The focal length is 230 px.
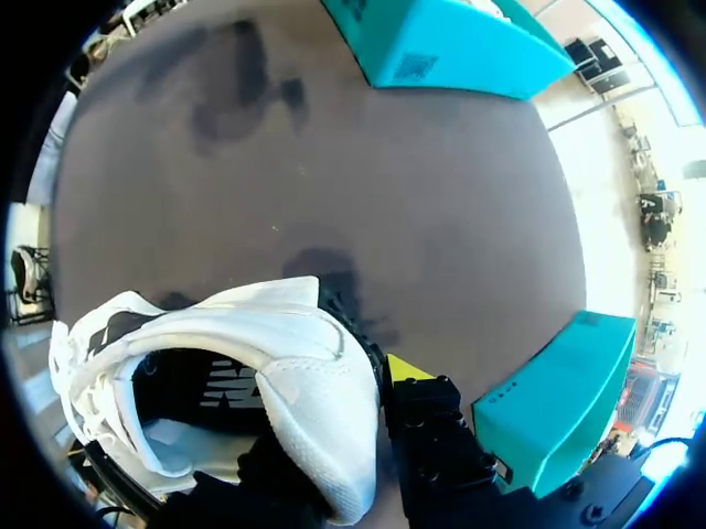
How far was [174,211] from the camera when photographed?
0.167m

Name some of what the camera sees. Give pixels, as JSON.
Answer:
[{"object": "shoe", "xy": [277, 353]}]

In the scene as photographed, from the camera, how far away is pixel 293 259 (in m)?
0.198

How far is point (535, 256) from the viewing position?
26.3cm

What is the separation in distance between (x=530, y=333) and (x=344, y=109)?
37.2 cm

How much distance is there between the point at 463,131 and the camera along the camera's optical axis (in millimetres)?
231

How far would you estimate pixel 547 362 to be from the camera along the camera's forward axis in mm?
246

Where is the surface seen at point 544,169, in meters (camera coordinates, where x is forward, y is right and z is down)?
(0.268, 0.284, -0.165)

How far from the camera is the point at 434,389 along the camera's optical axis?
7.8cm

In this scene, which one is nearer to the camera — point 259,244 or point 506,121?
point 259,244

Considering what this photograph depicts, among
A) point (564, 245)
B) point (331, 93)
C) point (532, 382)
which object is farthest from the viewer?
point (564, 245)

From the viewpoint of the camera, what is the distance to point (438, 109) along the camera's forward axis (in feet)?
0.729

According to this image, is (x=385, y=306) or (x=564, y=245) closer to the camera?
(x=385, y=306)

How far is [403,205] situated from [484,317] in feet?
0.525

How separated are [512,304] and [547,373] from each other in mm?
120

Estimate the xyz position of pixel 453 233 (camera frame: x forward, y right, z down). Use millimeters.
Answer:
(231, 90, -40)

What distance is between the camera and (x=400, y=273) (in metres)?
0.220
